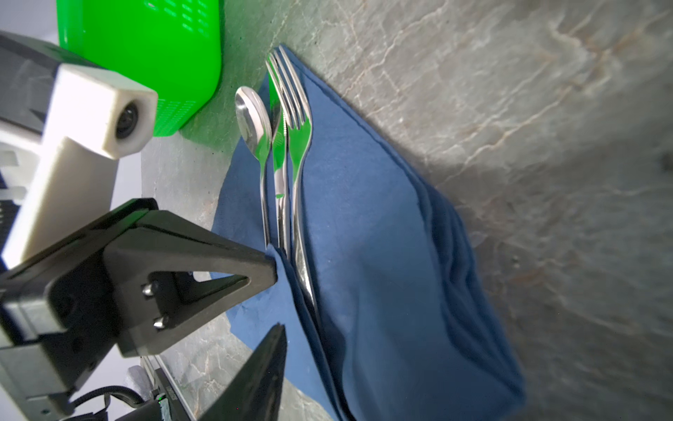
Increasing the gripper's distance from the spoon located at (251, 111) requires a lateral move to the right.
to line up with the gripper, the fork located at (295, 107) should go in the frame to the right.
best vertical move in the frame to get closer to the spoon located at (251, 111): up
